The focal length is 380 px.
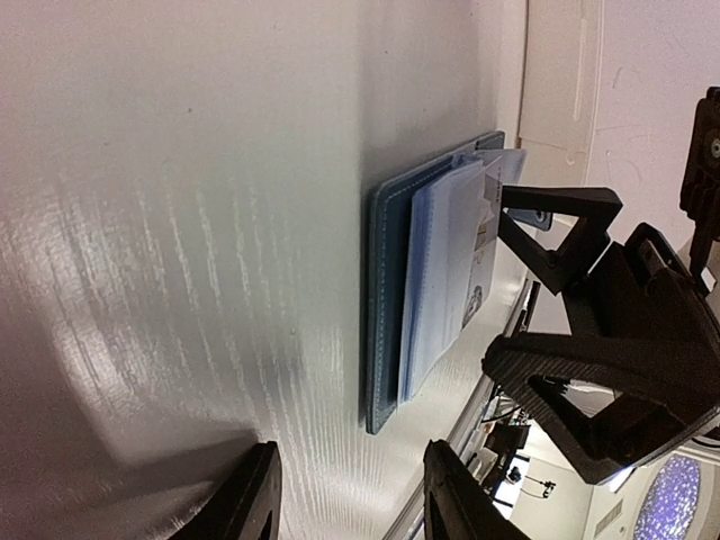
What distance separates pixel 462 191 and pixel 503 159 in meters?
0.063

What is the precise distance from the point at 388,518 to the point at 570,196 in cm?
28.1

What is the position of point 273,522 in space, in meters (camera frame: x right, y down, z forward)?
(-0.020, 0.069, 0.086)

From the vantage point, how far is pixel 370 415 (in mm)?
142

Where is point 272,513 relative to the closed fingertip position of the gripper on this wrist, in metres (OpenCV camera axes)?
(-0.020, 0.013, -0.008)

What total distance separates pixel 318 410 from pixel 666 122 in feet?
2.453

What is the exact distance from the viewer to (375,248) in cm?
11.0

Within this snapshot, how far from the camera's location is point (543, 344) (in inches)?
3.97

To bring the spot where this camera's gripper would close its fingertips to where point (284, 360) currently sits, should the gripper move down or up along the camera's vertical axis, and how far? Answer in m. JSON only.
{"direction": "up", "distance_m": 0.029}

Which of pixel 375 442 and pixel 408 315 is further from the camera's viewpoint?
pixel 375 442

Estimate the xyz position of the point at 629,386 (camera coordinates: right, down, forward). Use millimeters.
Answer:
(81, 36, 87)

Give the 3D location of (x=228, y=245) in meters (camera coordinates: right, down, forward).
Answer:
(-0.022, -0.003, 0.067)

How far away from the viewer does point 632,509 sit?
8.161 feet

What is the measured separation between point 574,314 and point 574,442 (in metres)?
0.094

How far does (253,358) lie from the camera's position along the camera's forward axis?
0.264 feet

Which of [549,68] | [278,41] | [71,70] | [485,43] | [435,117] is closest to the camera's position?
[71,70]

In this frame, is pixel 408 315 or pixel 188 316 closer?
pixel 188 316

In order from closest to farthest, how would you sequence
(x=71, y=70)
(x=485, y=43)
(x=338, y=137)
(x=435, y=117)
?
(x=71, y=70) < (x=338, y=137) < (x=435, y=117) < (x=485, y=43)

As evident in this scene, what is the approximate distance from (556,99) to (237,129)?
0.299m

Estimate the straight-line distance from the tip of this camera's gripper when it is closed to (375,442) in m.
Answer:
0.085

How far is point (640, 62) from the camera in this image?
475 mm

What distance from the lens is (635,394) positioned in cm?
8.6

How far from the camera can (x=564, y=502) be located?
3760 mm

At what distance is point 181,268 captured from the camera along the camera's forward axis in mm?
59

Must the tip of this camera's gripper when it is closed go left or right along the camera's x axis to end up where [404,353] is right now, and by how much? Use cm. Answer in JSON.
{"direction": "right", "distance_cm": 2.0}

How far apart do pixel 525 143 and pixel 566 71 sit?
7.2 centimetres

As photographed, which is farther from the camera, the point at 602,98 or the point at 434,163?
the point at 602,98
